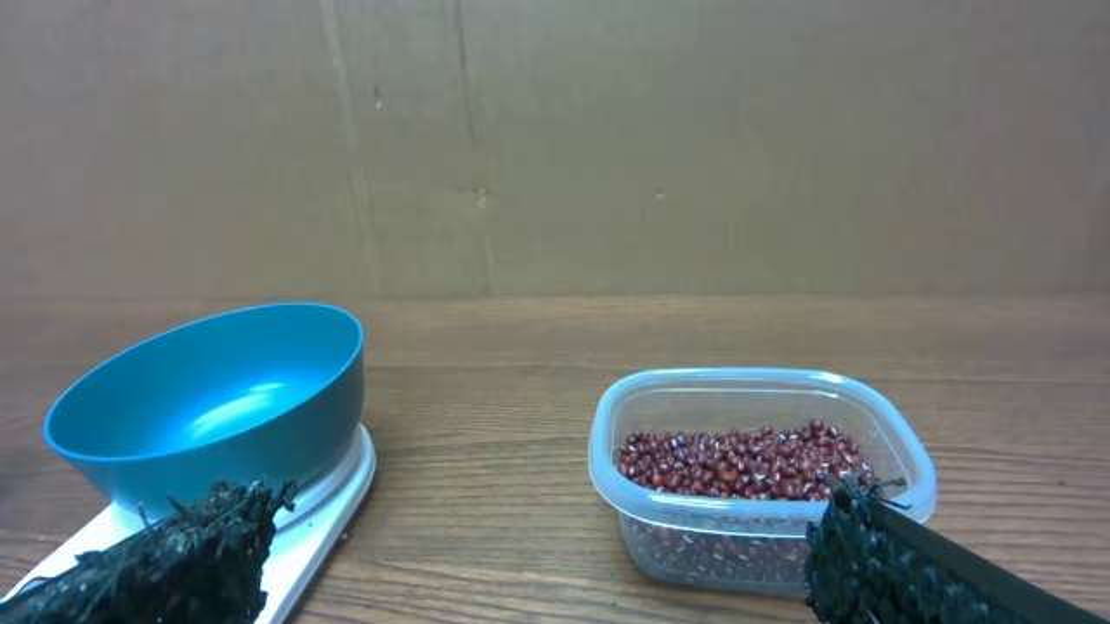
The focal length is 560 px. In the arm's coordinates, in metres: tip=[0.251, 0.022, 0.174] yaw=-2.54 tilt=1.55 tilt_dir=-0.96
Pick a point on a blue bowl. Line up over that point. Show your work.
Blue bowl: pixel (214, 403)
Spot straight below the gripper: below the picture
Gap right in the picture: about -0.250 m
Gap up in the picture: about 0.253 m
Picture right, in the arm's axes = (cos(yaw), sin(yaw)) = (cos(-2.54), sin(-2.54)) = (-0.824, -0.566)
Picture up, in the arm's axes = (-sin(yaw), cos(yaw)) = (0.566, -0.824)
Move = gap right * picture right + gap up * picture up = -0.250 * (-0.824, -0.566) + 0.253 * (0.566, -0.824) = (0.349, -0.067) m
Goal = tip + move = (0.251, 0.022) + (0.349, -0.067) = (0.600, -0.045) m
Length of the move = sqrt(0.349^2 + (-0.067)^2) = 0.355 m
Lined up before moving (within 0.02 m)? 0.355 >= 0.02, so no
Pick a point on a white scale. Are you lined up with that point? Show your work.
White scale: pixel (321, 503)
Spot straight below the gripper: below the picture
Gap right in the picture: about -0.148 m
Gap up in the picture: about 0.175 m
Picture right, in the arm's axes = (cos(yaw), sin(yaw)) = (cos(-2.54), sin(-2.54)) = (-0.824, -0.566)
Picture up, in the arm's axes = (-sin(yaw), cos(yaw)) = (0.566, -0.824)
Move = gap right * picture right + gap up * picture up = -0.148 * (-0.824, -0.566) + 0.175 * (0.566, -0.824) = (0.221, -0.060) m
Goal = tip + move = (0.251, 0.022) + (0.221, -0.060) = (0.472, -0.038) m
Length of the move = sqrt(0.221^2 + (-0.060)^2) = 0.229 m
Lined up (within 0.02 m)? 0.229 >= 0.02, so no
